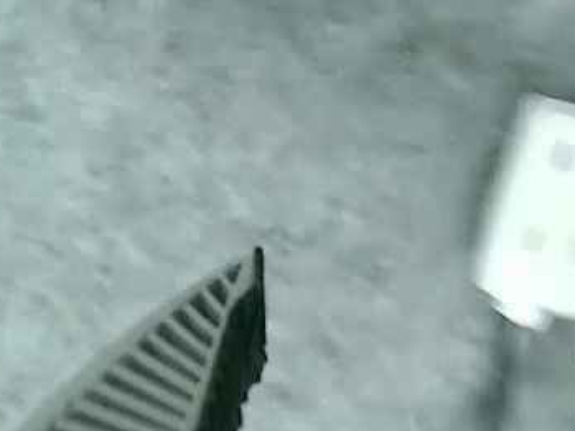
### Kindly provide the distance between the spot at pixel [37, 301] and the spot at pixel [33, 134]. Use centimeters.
5.4 centimetres.

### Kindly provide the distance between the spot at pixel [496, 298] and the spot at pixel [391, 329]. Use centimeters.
3.3 centimetres.

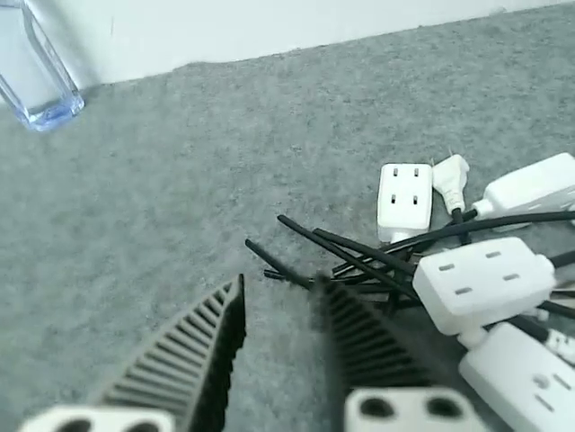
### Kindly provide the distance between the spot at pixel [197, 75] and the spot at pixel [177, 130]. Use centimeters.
7.7 centimetres.

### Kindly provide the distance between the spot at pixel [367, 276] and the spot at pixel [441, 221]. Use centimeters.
5.7 centimetres.

